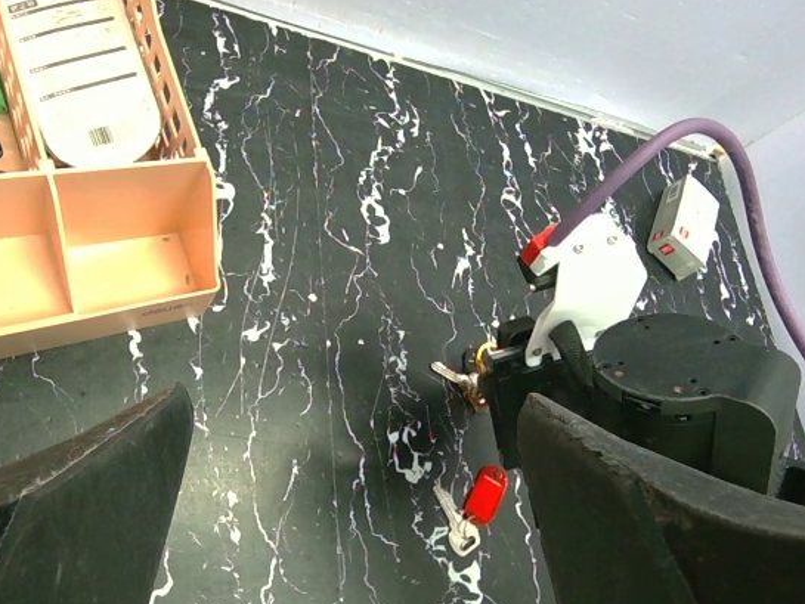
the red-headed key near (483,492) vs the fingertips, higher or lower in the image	Lower.
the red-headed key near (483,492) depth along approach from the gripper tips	0.104 meters.
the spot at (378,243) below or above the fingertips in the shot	Above.
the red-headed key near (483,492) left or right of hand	Right.
